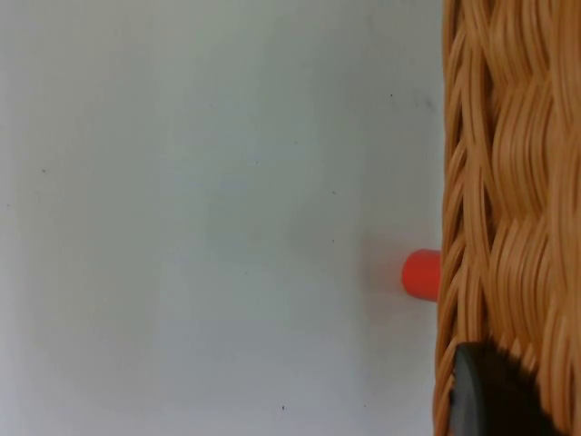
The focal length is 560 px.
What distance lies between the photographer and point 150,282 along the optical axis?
0.256m

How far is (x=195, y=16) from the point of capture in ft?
0.865

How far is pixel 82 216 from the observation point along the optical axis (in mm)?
242

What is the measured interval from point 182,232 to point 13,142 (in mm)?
80

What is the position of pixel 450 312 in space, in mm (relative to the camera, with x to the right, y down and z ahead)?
(34, 18, 120)

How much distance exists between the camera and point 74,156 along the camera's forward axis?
0.241 m

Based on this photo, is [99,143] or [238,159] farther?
[238,159]

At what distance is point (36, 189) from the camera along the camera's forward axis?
234 millimetres

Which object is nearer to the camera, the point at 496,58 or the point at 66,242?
the point at 496,58

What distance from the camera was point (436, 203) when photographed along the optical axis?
33.3cm

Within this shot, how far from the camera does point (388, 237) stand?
1.042 feet

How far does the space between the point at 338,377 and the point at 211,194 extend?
4.78 inches

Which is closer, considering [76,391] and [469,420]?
[469,420]

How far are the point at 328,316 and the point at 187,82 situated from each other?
14.0 centimetres

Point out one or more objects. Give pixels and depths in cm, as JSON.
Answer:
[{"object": "woven wall", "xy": [508, 182], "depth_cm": 10.4}]

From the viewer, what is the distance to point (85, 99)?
0.795ft

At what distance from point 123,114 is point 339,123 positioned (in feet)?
0.371

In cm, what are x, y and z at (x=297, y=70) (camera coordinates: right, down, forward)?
(0.2, -8.2, 28.9)
